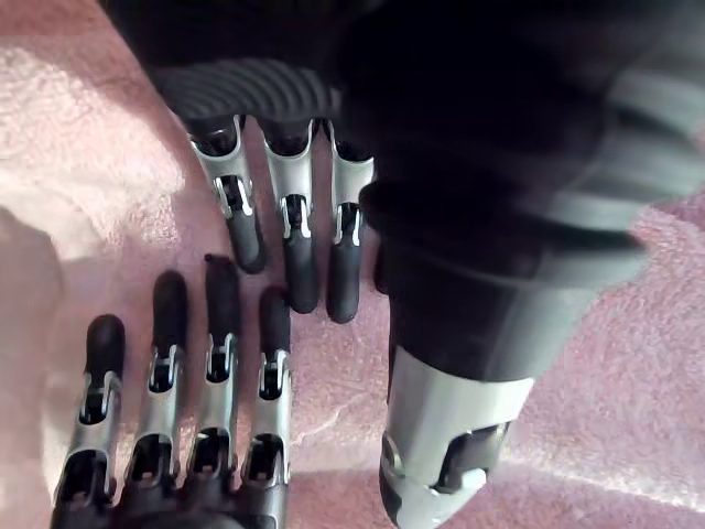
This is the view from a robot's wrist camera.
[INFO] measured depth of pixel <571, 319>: 6.2 cm
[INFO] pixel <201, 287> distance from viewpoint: 14.8 cm
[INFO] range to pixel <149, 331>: 15.2 cm
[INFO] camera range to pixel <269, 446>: 12.6 cm
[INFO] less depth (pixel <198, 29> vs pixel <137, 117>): pixel <198, 29>
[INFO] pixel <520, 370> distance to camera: 6.5 cm
